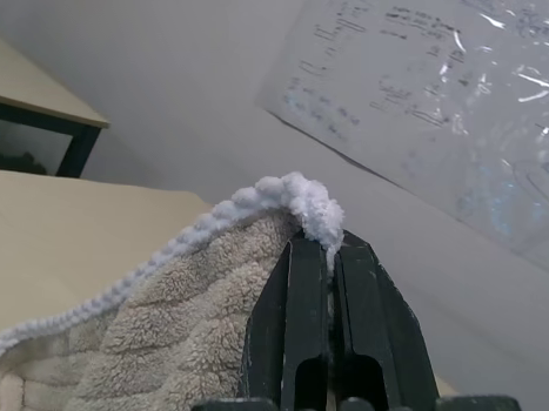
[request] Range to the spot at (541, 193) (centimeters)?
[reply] 124.0 centimeters
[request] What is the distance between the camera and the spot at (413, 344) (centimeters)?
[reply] 8.3 centimeters
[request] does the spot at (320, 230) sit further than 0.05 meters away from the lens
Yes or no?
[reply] yes
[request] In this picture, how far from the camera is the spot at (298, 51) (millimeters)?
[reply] 1602 millimeters
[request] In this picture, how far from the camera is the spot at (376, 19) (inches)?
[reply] 57.7 inches
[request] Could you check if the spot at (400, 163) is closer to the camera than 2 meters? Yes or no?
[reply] yes
